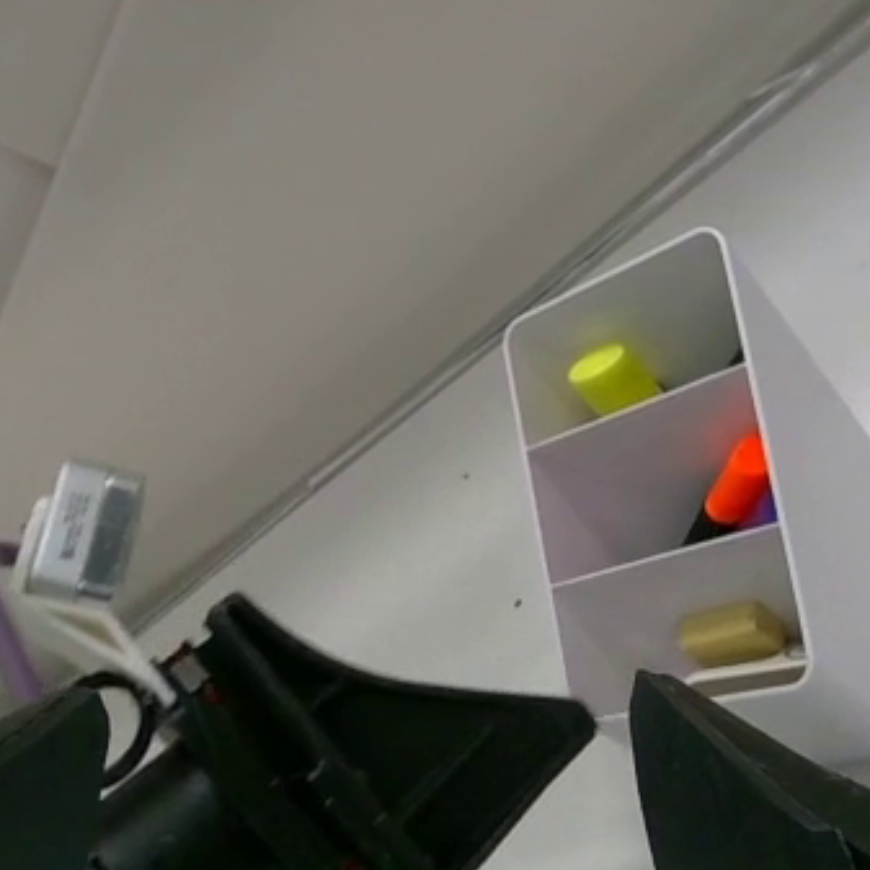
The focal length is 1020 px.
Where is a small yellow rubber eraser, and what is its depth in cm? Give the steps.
Position in the image: (613, 380)
Edge pixels: (587, 404), (640, 359)
Span in pixels = sqrt((640 - 587)**2 + (404 - 359)**2) = 70 px
Actual span ~ 2.7 cm
Distance = focal length * actual span / span in pixels = 1020 * 2.7 / 70 = 39.3 cm
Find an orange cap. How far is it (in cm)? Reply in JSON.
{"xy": [744, 484], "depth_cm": 35.5}
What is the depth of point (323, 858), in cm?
27.4
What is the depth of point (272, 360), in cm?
69.7
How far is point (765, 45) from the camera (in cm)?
57.5
